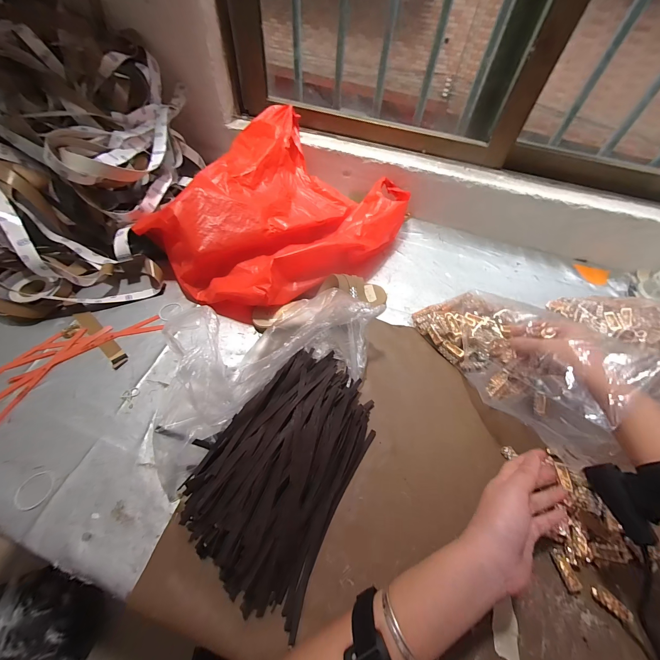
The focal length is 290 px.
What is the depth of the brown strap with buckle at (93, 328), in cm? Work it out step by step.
Opposite edges: (79, 313), (122, 365)
Physical span ≈ 11.0 cm
Apparent span = √((122 − 79)² + (365 − 313)²) = 67 px
Distance = focal length × physical span ÷ apparent span = 290 × 11.0 ÷ 67 = 47.6 cm
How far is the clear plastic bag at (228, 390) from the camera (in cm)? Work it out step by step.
Opposite edges: (166, 310), (383, 309)
Physical span ≈ 30.2 cm
Apparent span = √((383 − 166)² + (310 − 309)²) = 217 px
Distance = focal length × physical span ÷ apparent span = 290 × 30.2 ÷ 217 = 40.4 cm
